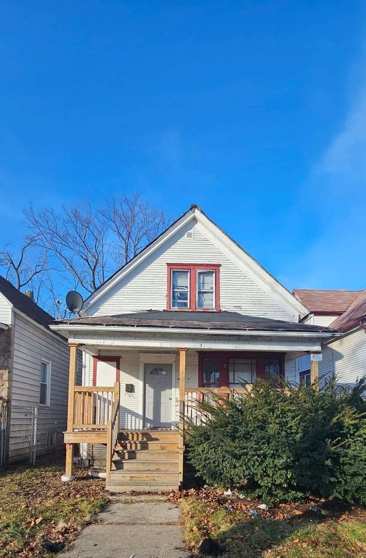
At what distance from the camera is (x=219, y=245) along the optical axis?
14547 millimetres

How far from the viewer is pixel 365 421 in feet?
27.7

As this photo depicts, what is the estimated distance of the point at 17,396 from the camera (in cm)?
1320

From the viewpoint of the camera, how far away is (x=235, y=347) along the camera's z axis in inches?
443

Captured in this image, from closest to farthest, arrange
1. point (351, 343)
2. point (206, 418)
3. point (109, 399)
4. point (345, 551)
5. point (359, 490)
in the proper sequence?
point (345, 551)
point (359, 490)
point (206, 418)
point (109, 399)
point (351, 343)

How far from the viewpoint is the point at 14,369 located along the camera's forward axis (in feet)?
42.4

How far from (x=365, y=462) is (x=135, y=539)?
13.2 ft

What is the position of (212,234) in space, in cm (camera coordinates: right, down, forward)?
(89, -136, 1460)

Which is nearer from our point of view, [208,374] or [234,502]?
[234,502]

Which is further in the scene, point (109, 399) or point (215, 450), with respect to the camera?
point (109, 399)

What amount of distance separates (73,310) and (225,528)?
26.3 feet

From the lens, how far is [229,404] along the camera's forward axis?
29.2 ft

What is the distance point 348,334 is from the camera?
16.4m

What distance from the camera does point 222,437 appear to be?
8.59 metres

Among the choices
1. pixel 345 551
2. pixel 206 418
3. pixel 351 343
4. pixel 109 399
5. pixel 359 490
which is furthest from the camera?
pixel 351 343

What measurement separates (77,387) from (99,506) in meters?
3.06

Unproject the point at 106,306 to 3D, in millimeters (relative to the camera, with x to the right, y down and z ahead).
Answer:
(-2197, 782, 13859)

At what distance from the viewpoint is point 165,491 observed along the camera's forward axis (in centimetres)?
932

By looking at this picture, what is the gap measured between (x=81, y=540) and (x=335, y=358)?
13701mm

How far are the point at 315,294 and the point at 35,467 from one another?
14.0 metres

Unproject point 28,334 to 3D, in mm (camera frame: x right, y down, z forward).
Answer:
(-4581, 1650, 14281)

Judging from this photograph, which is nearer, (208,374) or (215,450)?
(215,450)

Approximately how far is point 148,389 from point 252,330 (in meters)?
4.23
